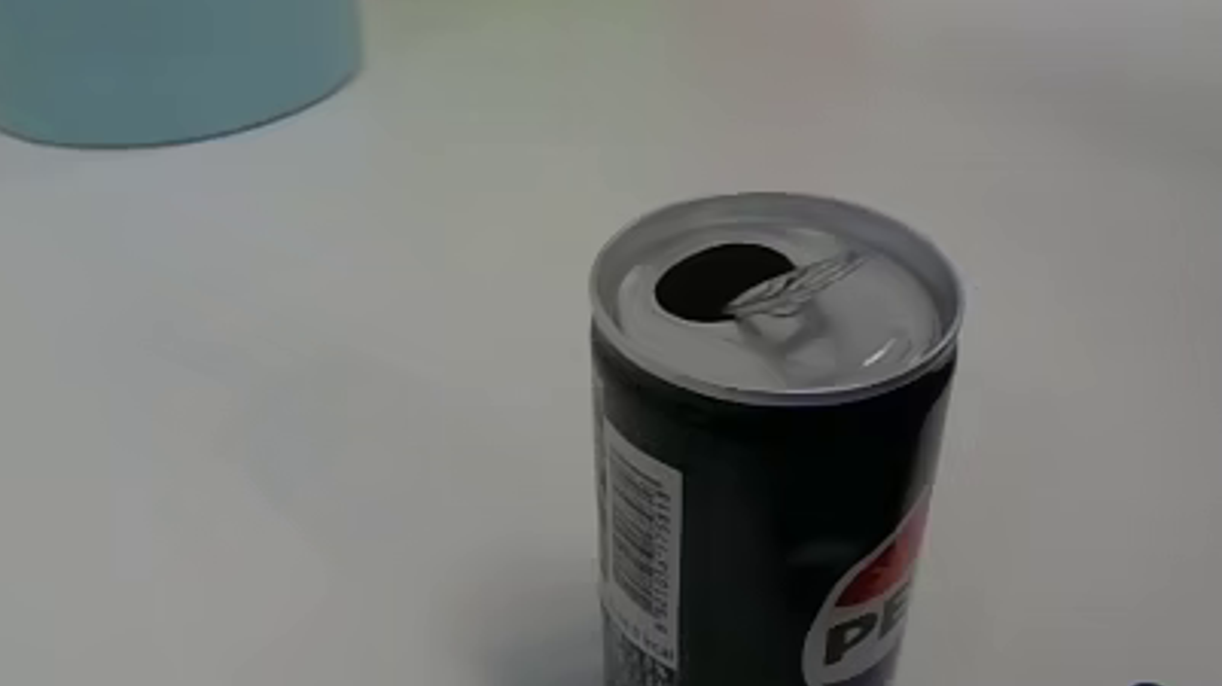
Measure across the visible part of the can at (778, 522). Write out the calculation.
Actual size: about 4.9 cm
Edge pixels: (598, 522), (924, 522)
Apparent size = 924 - 598 = 326 px
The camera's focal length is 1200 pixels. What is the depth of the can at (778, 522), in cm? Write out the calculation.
Depth = focal length * actual size / apparent size = 1200 * 4.9 / 326 = 18.0 cm
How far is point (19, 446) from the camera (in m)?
0.295
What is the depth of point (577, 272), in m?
0.363
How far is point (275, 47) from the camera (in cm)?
43.0
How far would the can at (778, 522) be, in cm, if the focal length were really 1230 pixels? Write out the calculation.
Depth = focal length * actual size / apparent size = 1230 * 4.9 / 326 = 18.5 cm
